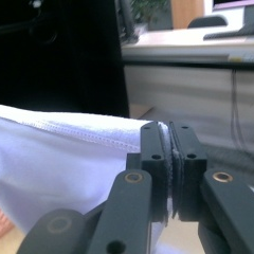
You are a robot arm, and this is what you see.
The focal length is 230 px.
The spot at pixel column 236, row 109 sits 1.47 m from the camera.
In this photo, of the spot at pixel column 192, row 173 and the spot at pixel column 35, row 33, the more distant one is the spot at pixel column 35, row 33.
From where the picture was taken, the spot at pixel column 85, row 86 is about 1.43 m away.
